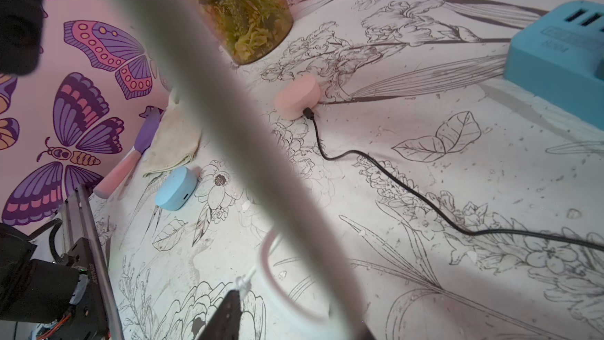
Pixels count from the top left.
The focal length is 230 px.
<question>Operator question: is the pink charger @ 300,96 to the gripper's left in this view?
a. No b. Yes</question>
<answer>a</answer>
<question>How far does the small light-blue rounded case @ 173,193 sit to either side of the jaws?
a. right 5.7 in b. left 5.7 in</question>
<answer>b</answer>
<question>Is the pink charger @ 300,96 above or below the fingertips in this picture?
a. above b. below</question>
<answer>a</answer>
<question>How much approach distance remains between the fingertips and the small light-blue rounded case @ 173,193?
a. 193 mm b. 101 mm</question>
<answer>a</answer>
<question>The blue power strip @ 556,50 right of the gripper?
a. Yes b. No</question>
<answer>a</answer>
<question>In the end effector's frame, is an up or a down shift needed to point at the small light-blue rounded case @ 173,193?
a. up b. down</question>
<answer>b</answer>
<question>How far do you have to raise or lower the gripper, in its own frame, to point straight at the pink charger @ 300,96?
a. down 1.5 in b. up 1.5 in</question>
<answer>b</answer>
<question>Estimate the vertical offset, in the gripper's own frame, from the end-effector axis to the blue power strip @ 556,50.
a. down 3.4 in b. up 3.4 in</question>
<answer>b</answer>
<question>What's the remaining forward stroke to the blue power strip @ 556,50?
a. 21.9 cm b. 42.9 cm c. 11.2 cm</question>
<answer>c</answer>
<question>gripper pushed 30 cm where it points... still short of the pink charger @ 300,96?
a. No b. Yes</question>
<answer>a</answer>
